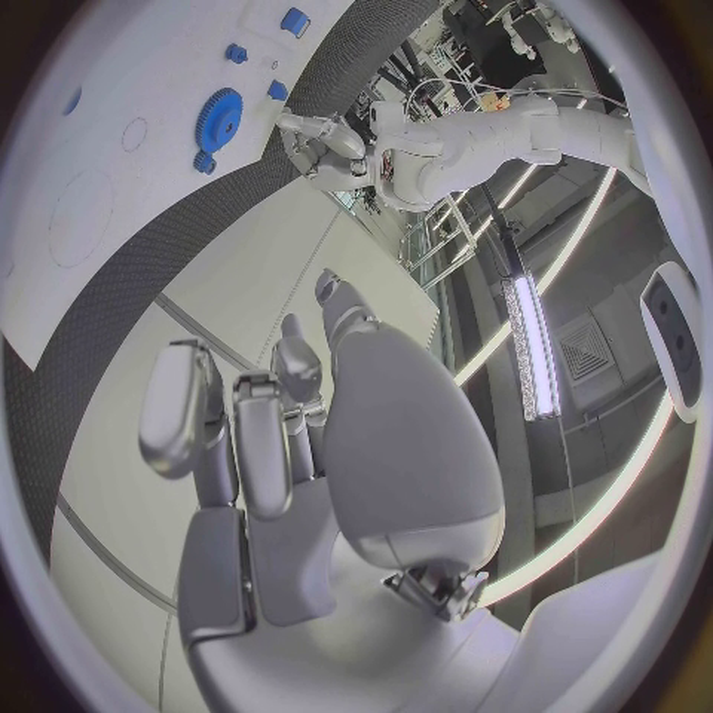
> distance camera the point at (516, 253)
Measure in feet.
1.7
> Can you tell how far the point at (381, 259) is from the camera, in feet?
4.4
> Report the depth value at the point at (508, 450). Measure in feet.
5.7
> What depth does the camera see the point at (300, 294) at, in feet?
4.0
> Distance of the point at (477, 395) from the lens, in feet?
7.2
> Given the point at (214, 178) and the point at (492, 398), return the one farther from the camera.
point at (492, 398)
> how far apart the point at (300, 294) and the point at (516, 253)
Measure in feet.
3.7
